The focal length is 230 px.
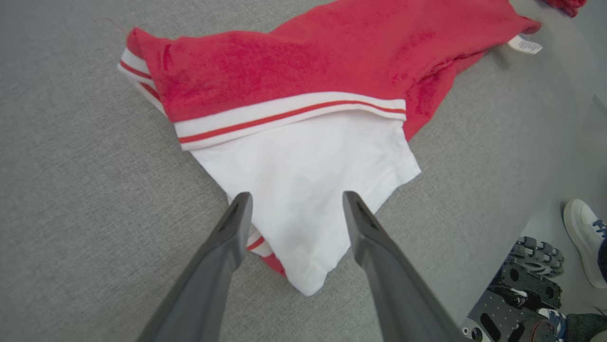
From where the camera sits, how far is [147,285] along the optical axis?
13.2cm

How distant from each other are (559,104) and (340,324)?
395 millimetres

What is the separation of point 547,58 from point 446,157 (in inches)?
11.07

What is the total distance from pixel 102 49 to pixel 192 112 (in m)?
0.112

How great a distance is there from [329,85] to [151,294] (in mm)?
173

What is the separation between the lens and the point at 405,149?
179 millimetres

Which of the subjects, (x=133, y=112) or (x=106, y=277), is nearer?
(x=106, y=277)

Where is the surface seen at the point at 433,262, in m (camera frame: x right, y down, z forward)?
(0.105, 0.065, 0.185)

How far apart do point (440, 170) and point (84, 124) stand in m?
0.273

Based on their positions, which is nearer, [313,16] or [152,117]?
[152,117]

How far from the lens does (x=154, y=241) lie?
0.138m

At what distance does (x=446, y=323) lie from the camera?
5.3 centimetres

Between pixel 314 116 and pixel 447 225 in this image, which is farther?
pixel 447 225

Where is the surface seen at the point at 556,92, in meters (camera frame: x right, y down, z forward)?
(0.341, -0.119, 0.293)

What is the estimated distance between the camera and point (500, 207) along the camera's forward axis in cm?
21.8

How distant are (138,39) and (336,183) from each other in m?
0.136

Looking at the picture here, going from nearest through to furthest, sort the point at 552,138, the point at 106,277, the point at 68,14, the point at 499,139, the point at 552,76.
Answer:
1. the point at 106,277
2. the point at 68,14
3. the point at 499,139
4. the point at 552,138
5. the point at 552,76

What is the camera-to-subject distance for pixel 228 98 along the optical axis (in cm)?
13.7

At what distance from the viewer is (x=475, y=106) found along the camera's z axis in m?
0.235

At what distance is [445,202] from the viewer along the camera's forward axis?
200mm

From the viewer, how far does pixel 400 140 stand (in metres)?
0.178

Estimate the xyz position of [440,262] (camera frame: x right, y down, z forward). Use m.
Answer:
(0.111, 0.066, 0.187)

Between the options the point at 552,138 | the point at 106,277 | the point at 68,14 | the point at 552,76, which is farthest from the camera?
the point at 552,76
